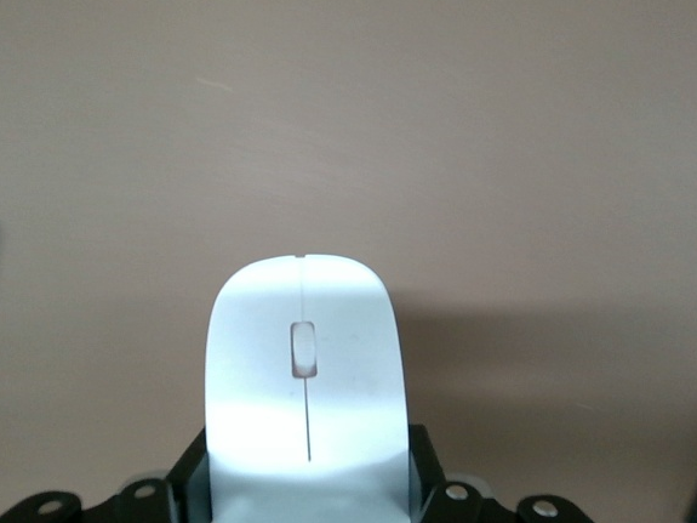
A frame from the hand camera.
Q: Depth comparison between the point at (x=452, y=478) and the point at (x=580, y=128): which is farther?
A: the point at (x=580, y=128)
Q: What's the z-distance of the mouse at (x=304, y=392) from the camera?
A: around 0.133 meters
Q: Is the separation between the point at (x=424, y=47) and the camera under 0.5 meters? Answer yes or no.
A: yes
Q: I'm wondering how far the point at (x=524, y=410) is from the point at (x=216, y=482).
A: around 0.195 meters
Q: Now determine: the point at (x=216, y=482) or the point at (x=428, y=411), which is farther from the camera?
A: the point at (x=428, y=411)
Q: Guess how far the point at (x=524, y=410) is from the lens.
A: around 0.267 meters
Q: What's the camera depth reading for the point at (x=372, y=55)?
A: around 0.262 meters
